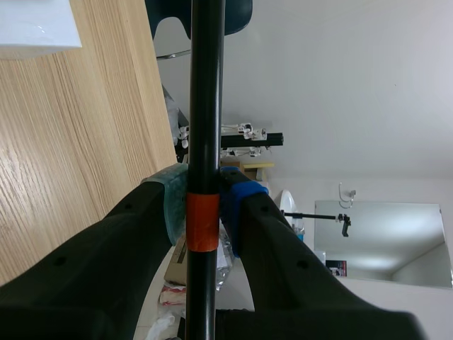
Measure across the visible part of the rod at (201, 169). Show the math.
Real size ~ 1.2 cm
Endpoints: (188, 169), (219, 170)
Size in the image = sqrt((219 - 188)**2 + (170 - 169)**2) = 31 px
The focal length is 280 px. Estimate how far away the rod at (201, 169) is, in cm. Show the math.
Distance = focal length * real size / size in the image = 280 * 1.2 / 31 = 10.8 cm
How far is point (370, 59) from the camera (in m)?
1.227
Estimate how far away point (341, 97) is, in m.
1.467
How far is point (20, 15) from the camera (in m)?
0.208
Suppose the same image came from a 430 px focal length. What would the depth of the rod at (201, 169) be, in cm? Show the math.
Distance = focal length * real size / size in the image = 430 * 1.2 / 31 = 16.6 cm
